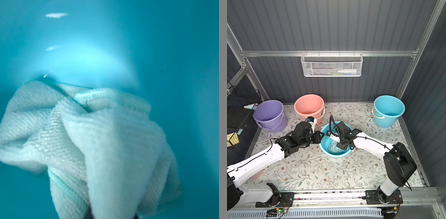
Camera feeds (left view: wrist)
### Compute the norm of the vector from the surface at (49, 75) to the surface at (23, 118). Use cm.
3.8

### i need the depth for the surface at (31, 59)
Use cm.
10.6

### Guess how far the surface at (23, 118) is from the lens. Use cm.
9.5

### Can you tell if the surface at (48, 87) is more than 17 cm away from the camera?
Nope

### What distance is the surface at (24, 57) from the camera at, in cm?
10.4

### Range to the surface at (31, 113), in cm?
9.6

